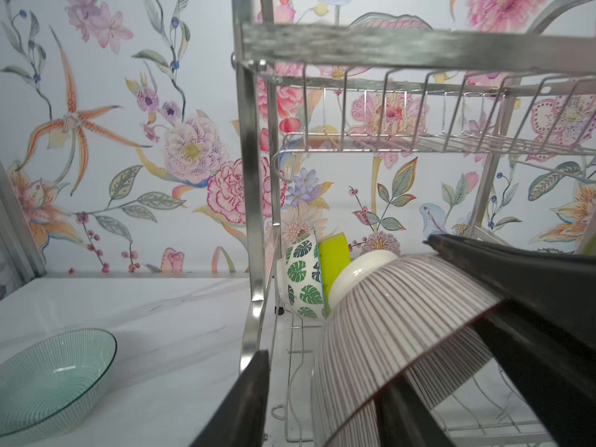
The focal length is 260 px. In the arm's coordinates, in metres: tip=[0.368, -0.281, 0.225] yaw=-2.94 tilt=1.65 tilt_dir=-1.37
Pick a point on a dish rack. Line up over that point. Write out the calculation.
Dish rack: at (394, 42)
Spot straight below the gripper: (319, 369)
Offset right in the picture ~ 0.026 m
Offset up in the picture ~ 0.053 m
Picture right, in the arm's axes = (cos(yaw), sin(yaw)) = (cos(-2.94), sin(-2.94)) = (-0.980, -0.200)
Picture up, in the arm's axes = (-sin(yaw), cos(yaw)) = (0.200, -0.980)
Move = offset right * picture right + offset up * picture up = 0.026 * (-0.980, -0.200) + 0.053 * (0.200, -0.980) = (-0.015, -0.057) m
Goal = tip + move = (0.368, -0.281) + (-0.015, -0.057) = (0.353, -0.338) m
Length of the move = sqrt((-0.015)**2 + (-0.057)**2) = 0.059 m
Lined up already (within 0.02 m)? 0.059 >= 0.02, so no
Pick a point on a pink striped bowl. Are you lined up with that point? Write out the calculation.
Pink striped bowl: at (394, 315)
Spot straight below the gripper: (319, 369)
Offset right in the picture ~ 0.024 m
Offset up in the picture ~ -0.001 m
Picture right, in the arm's axes = (cos(yaw), sin(yaw)) = (cos(-2.94), sin(-2.94)) = (-0.980, -0.200)
Picture up, in the arm's axes = (-sin(yaw), cos(yaw)) = (0.200, -0.980)
Move = offset right * picture right + offset up * picture up = 0.024 * (-0.980, -0.200) + (-0.001) * (0.200, -0.980) = (-0.024, -0.004) m
Goal = tip + move = (0.368, -0.281) + (-0.024, -0.004) = (0.344, -0.285) m
Length of the move = sqrt((-0.024)**2 + (-0.004)**2) = 0.024 m
Lined up (within 0.02 m)? 0.024 >= 0.02, so no
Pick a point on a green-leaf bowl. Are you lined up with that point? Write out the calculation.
Green-leaf bowl: at (301, 283)
Spot straight below the gripper: (319, 369)
Offset right in the picture ~ -0.014 m
Offset up in the picture ~ 0.185 m
Picture right, in the arm's axes = (cos(yaw), sin(yaw)) = (cos(-2.94), sin(-2.94)) = (-0.980, -0.200)
Picture up, in the arm's axes = (-sin(yaw), cos(yaw)) = (0.200, -0.980)
Move = offset right * picture right + offset up * picture up = -0.014 * (-0.980, -0.200) + 0.185 * (0.200, -0.980) = (0.051, -0.178) m
Goal = tip + move = (0.368, -0.281) + (0.051, -0.178) = (0.419, -0.459) m
Length of the move = sqrt(0.051**2 + (-0.178)**2) = 0.185 m
Lined up (within 0.02 m)? 0.185 >= 0.02, so no
